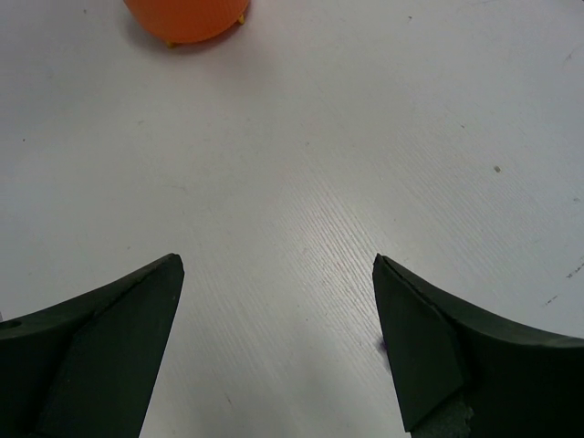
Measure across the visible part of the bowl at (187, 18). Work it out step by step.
Real span ≈ 11.6 cm
Opposite edges: (140, 23), (243, 23)
Apparent span = 243 − 140 = 103 px
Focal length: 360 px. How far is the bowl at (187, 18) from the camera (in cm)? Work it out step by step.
Distance = focal length × real span / apparent span = 360 × 11.6 / 103 = 40.5 cm
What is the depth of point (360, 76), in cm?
39.1
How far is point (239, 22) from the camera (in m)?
0.423
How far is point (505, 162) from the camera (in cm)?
34.6
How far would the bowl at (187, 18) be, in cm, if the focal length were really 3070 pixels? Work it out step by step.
Distance = focal length × real span / apparent span = 3070 × 11.6 / 103 = 345.7 cm
